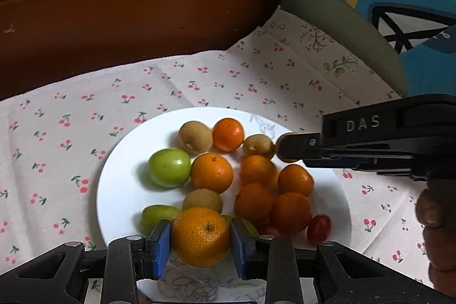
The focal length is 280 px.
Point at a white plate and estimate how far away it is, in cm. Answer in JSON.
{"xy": [123, 194], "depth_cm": 20.0}
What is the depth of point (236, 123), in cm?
24.7
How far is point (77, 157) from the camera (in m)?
0.23
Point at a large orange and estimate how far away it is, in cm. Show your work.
Pixel: (201, 235)
Endpoints: (198, 267), (202, 206)
Apparent size = sqrt((202 - 198)^2 + (267 - 206)^2) = 61 px
Real size ≈ 3.2 cm
Distance from the camera = focal length * real size / apparent size = 280 * 3.2 / 61 = 14.7 cm
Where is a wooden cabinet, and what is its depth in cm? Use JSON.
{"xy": [112, 21], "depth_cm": 31.2}
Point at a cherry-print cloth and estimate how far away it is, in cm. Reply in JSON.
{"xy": [13, 169], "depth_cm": 20.6}
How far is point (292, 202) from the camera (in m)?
0.20
